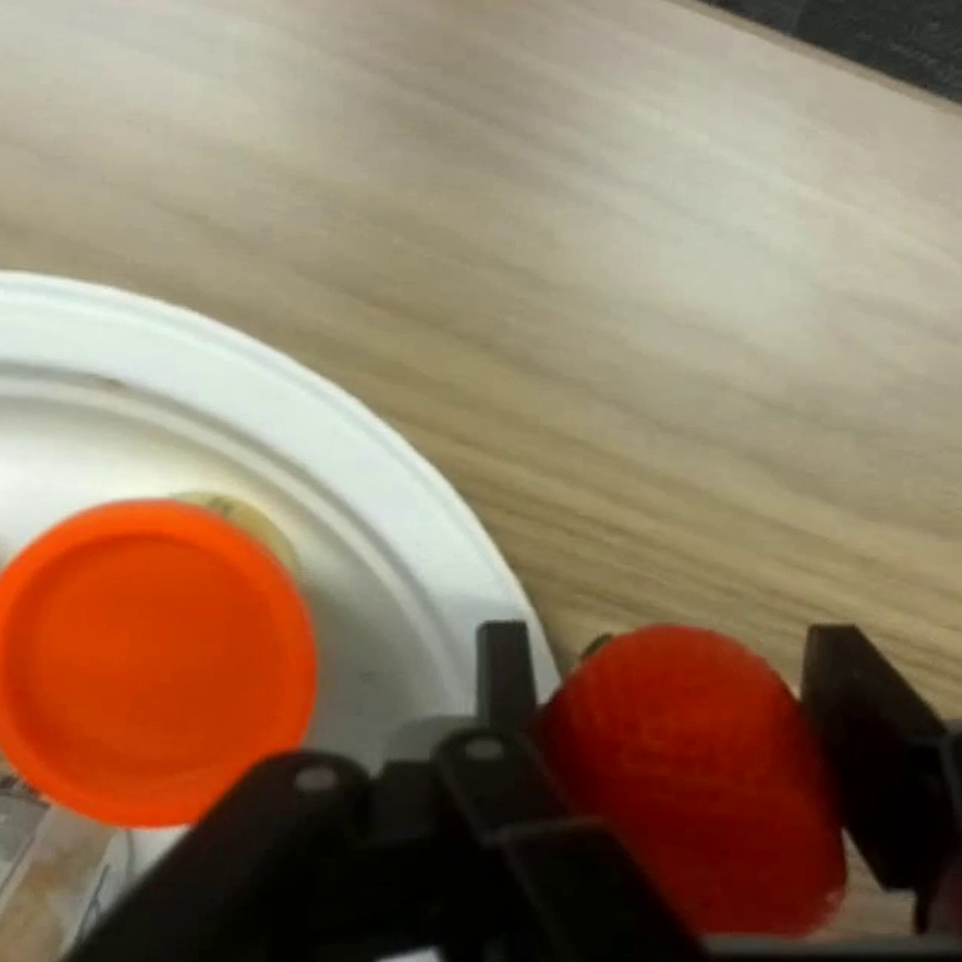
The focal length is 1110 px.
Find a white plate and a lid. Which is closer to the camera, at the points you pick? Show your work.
White plate: at (44, 392), depth ≈ 19.7 cm
Lid: at (144, 657), depth ≈ 16.8 cm
Comparison: 16.8 < 19.7
Closer to the camera: lid
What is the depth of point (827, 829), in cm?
14.3
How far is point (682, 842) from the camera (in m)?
0.138
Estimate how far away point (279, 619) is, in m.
0.168
